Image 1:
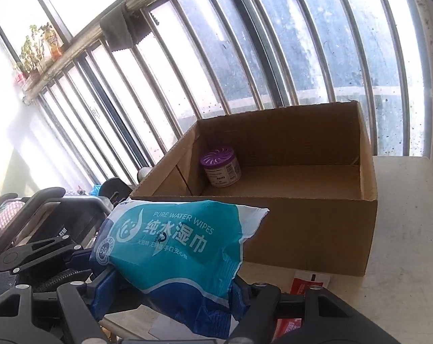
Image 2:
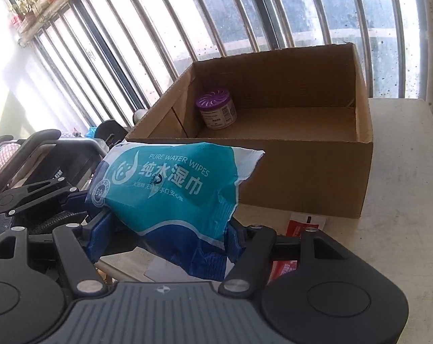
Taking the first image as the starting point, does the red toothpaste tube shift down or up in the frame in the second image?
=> Up.
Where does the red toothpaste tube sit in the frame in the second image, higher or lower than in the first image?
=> Higher.
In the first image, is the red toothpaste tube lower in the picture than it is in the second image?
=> Yes.
